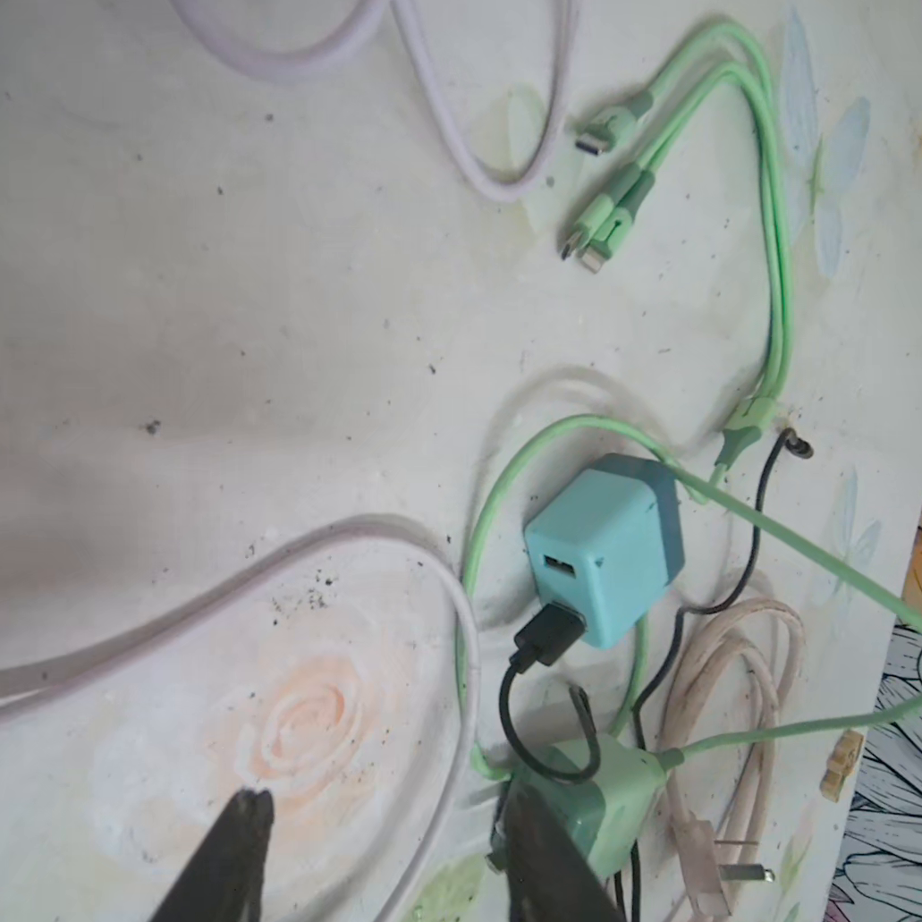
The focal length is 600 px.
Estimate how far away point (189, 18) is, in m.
0.109
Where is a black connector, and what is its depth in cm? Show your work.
Position in the image: (555, 629)
Edges: (513, 670), (573, 611)
Size in the image = √((573 − 513)² + (670 − 611)²) = 84 px
Physical size ≈ 2.5 cm
Distance from the camera = focal length × physical size / size in the image = 600 × 2.5 / 84 = 17.9 cm
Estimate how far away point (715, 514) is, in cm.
26.7
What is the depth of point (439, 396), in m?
0.159
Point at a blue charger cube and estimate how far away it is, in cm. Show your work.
Position in the image: (603, 536)
Edges: (553, 602), (675, 479)
Size in the image = √((675 − 553)² + (602 − 479)²) = 173 px
Physical size ≈ 5.2 cm
Distance from the camera = focal length × physical size / size in the image = 600 × 5.2 / 173 = 18.0 cm
